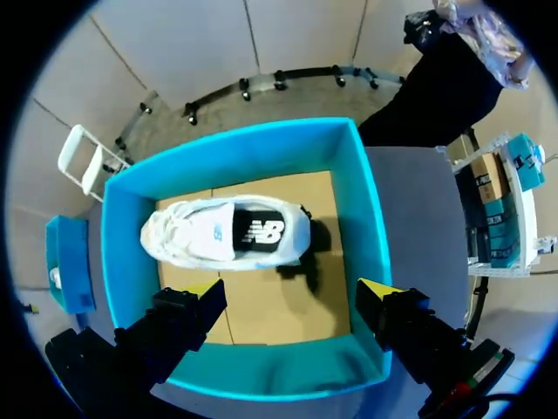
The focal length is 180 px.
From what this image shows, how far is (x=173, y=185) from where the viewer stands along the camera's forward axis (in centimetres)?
25.9

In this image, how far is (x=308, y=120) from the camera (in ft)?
0.581

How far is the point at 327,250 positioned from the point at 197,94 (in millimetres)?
1602

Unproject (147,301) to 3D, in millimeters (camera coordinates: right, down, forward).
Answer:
(-262, 158, 230)

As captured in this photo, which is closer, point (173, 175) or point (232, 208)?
point (232, 208)

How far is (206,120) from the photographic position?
4.157 ft

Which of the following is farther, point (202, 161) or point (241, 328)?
point (241, 328)

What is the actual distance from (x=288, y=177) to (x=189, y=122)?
1438 mm

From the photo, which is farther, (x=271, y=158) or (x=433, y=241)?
(x=433, y=241)

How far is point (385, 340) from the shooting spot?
0.065m

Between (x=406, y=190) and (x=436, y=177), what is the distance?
10.3 cm

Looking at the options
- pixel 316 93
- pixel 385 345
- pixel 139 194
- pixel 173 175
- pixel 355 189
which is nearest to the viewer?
pixel 385 345

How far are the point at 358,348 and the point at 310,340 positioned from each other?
8.7cm

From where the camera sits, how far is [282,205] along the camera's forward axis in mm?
197

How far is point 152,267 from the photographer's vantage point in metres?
0.270

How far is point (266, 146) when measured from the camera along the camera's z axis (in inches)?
8.25

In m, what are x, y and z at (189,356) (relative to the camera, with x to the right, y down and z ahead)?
(-0.165, 0.230, 0.197)

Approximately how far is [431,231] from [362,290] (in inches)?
11.58

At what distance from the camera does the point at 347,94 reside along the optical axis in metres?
1.270

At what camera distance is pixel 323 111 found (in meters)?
1.239

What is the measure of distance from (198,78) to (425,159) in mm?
1536

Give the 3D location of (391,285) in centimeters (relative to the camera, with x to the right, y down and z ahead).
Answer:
(9.3, 6.5, 14.4)

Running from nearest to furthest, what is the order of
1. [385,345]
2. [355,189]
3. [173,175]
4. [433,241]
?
[385,345], [355,189], [173,175], [433,241]
